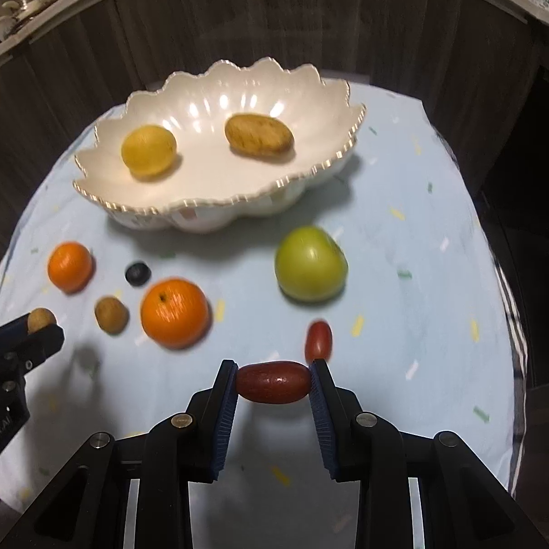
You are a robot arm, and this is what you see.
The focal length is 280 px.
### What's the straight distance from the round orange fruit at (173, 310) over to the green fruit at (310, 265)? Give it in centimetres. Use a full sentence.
The actual distance between the round orange fruit at (173, 310) and the green fruit at (310, 265) is close to 8.7 centimetres.

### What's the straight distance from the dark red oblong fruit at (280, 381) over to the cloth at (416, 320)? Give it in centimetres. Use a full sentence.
The actual distance between the dark red oblong fruit at (280, 381) and the cloth at (416, 320) is close to 12.7 centimetres.

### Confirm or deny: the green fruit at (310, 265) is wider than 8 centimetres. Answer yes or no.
no

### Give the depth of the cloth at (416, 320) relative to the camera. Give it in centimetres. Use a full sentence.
The distance from the camera to the cloth at (416, 320) is 18.3 centimetres.

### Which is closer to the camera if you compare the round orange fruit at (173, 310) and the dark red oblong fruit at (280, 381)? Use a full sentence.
Weighing the round orange fruit at (173, 310) against the dark red oblong fruit at (280, 381) for camera distance, the nearer is the dark red oblong fruit.

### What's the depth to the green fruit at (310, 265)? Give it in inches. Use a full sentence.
From the viewpoint of this photo, the green fruit at (310, 265) is 6.5 inches away.

